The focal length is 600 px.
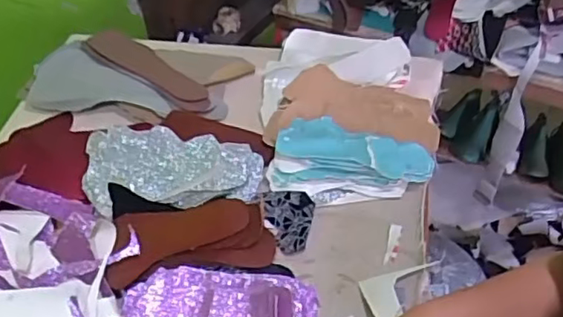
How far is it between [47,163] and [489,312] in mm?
620

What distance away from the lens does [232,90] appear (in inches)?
36.24

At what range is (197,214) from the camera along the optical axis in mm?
705

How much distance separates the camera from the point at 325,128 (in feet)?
2.638

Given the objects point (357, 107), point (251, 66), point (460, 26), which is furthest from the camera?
point (460, 26)

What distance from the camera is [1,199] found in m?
0.685

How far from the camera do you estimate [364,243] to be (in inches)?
28.02

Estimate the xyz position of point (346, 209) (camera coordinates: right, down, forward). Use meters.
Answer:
(0.082, 0.065, 0.750)

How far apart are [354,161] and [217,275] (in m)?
0.225

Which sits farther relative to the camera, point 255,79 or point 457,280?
point 457,280

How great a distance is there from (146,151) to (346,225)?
0.273 m

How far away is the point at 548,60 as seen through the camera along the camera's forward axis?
1.108 metres

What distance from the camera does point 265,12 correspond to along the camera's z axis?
2.041 m

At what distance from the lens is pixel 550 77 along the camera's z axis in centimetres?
110.4

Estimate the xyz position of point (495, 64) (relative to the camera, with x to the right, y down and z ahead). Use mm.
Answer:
(400, -176, 1105)

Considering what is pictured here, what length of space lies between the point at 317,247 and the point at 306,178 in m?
0.095

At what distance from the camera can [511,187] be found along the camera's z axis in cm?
167.3

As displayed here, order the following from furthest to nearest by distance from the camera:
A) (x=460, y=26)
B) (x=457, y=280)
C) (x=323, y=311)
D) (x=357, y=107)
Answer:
1. (x=457, y=280)
2. (x=460, y=26)
3. (x=357, y=107)
4. (x=323, y=311)

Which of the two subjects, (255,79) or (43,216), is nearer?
(43,216)

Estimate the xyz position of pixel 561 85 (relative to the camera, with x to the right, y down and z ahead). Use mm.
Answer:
(523, -137, 1100)

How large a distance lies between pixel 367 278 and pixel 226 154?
0.780 feet

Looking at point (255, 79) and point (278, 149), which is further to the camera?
point (255, 79)

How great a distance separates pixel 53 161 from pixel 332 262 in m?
0.397
